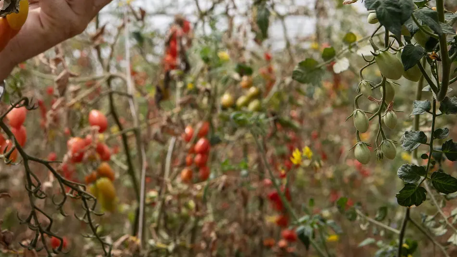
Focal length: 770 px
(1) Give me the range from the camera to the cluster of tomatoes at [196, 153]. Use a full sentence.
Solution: The distance between the lens and the cluster of tomatoes at [196, 153] is 141.7 cm.
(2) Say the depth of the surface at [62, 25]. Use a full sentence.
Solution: Relative to the camera, the surface at [62, 25] sits at a depth of 81.6 cm.
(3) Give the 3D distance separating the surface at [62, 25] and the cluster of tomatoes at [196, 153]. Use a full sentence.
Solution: The estimated distance from the cluster of tomatoes at [196, 153] to the surface at [62, 25] is 66.3 cm.
